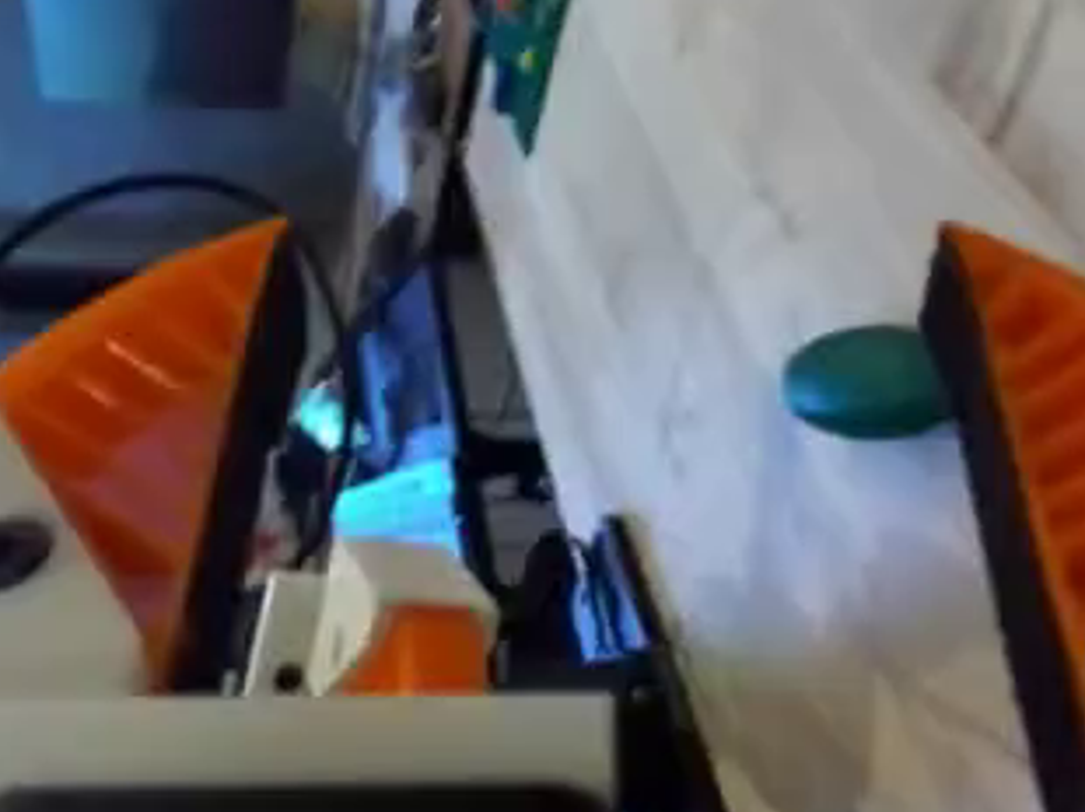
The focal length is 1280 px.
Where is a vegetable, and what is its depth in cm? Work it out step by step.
Location: (869, 376)
Opposite edges: (868, 327), (868, 439)
Span in pixels = 439 - 327 = 112 px
Real span ≈ 3.3 cm
Distance = focal length × real span / span in pixels = 1280 × 3.3 / 112 = 37.7 cm
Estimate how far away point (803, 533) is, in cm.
46.8
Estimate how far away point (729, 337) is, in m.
0.546
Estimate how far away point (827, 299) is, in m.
0.464
